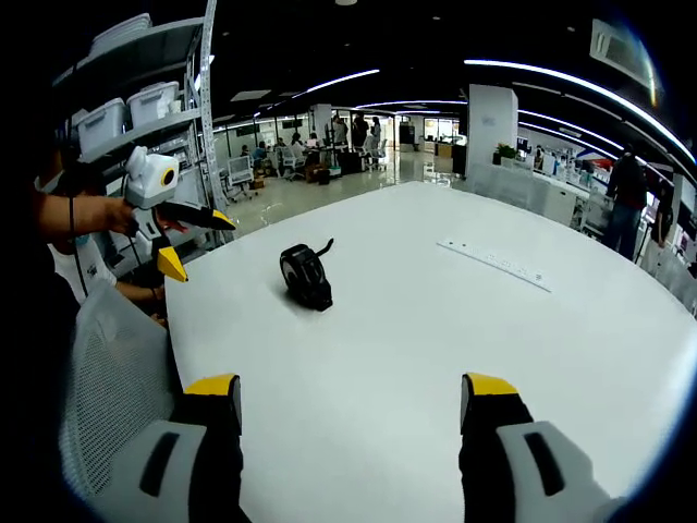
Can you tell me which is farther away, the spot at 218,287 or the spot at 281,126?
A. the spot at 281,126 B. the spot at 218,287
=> A. the spot at 281,126
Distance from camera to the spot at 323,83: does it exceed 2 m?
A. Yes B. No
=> A. Yes
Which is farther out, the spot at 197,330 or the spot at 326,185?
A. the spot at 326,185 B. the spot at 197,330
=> A. the spot at 326,185
